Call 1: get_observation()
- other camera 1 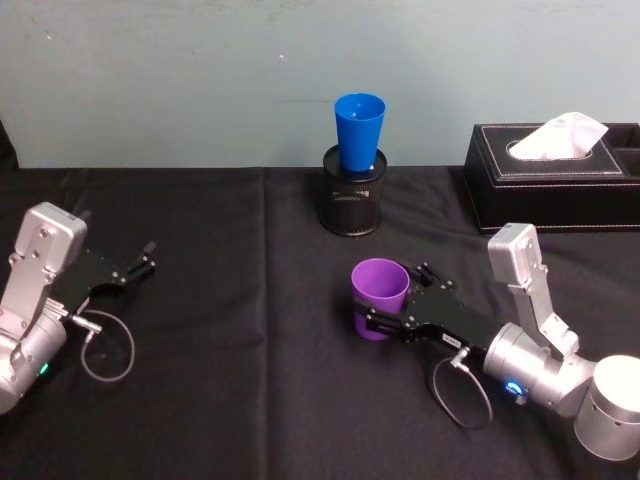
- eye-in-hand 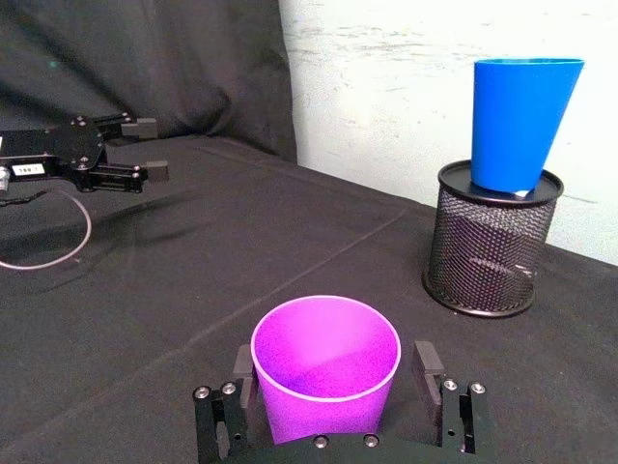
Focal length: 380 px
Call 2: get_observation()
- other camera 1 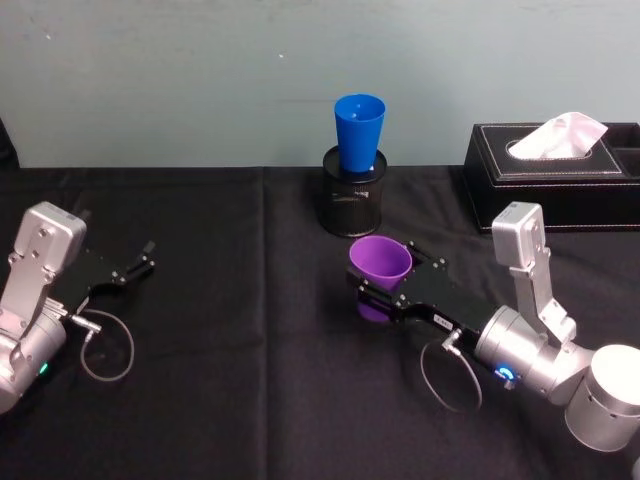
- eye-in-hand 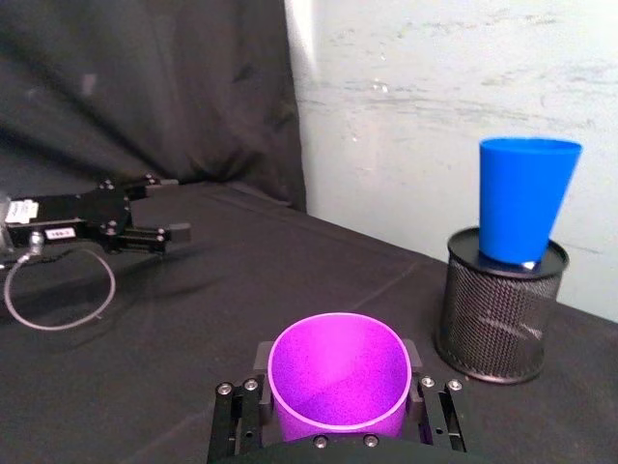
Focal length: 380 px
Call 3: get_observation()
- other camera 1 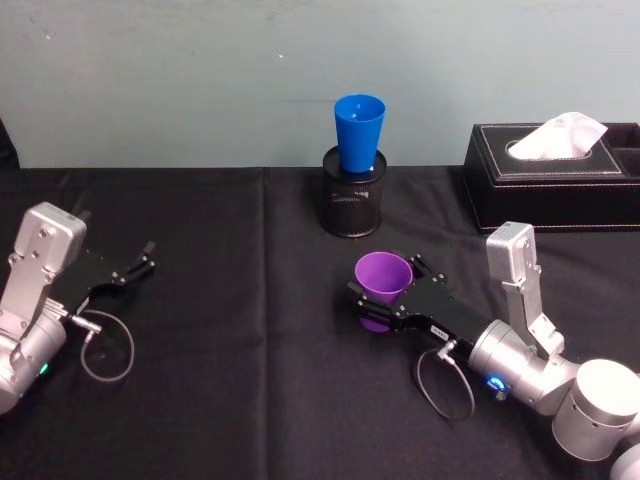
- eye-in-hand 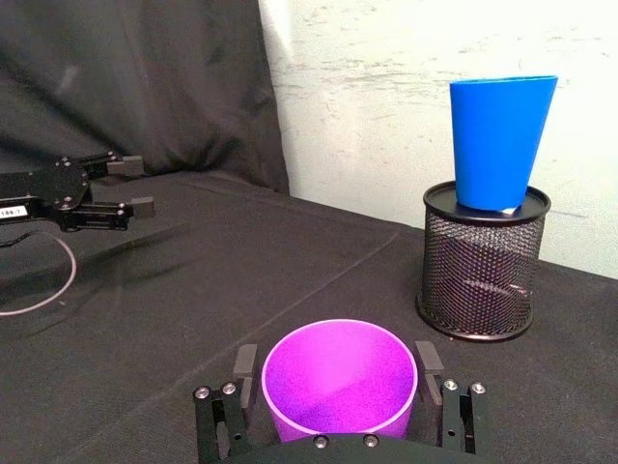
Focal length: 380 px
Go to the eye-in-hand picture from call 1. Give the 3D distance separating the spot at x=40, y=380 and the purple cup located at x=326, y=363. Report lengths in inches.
8.1
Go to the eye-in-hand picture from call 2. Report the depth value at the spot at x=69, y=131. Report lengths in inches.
26.8
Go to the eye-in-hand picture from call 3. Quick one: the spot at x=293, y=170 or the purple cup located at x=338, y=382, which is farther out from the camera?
spot at x=293, y=170
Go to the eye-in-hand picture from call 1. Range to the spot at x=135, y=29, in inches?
26.7
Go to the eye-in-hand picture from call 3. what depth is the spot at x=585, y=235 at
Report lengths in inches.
22.5
